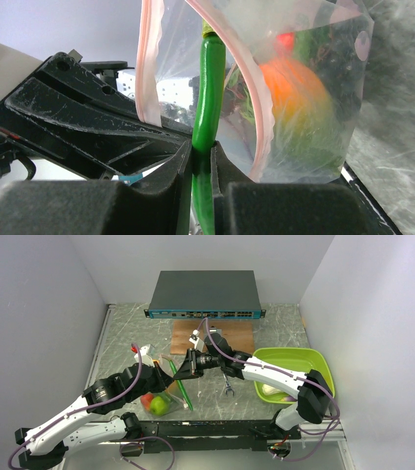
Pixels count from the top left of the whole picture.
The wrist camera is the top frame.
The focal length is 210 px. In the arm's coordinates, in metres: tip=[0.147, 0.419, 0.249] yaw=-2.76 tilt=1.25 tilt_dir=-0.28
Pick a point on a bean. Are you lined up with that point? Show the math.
Bean: at (208, 97)
Spot straight below the gripper: (398, 113)
Offset right in the picture ≈ 0.024 m, ignoring height (the point only appears left of the landing spot because of the viewpoint)
Offset up in the picture ≈ 0.036 m
Picture right, in the arm's axes = (cos(yaw), sin(yaw)) = (cos(-2.76), sin(-2.76)) = (-0.928, -0.372)
Picture up, in the arm's axes = (-sin(yaw), cos(yaw)) = (0.372, -0.928)
Move = offset right × picture right + offset up × picture up = 0.024 × (-0.928, -0.372) + 0.036 × (0.372, -0.928) = (-0.009, -0.042) m
Target = tip + move = (0.147, 0.419) + (-0.009, -0.042) = (0.138, 0.377) m
Distance to move = √((-0.009)² + (-0.042)²) = 0.043 m
Lined up (within 0.02 m)? 0.043 ≥ 0.02, so no
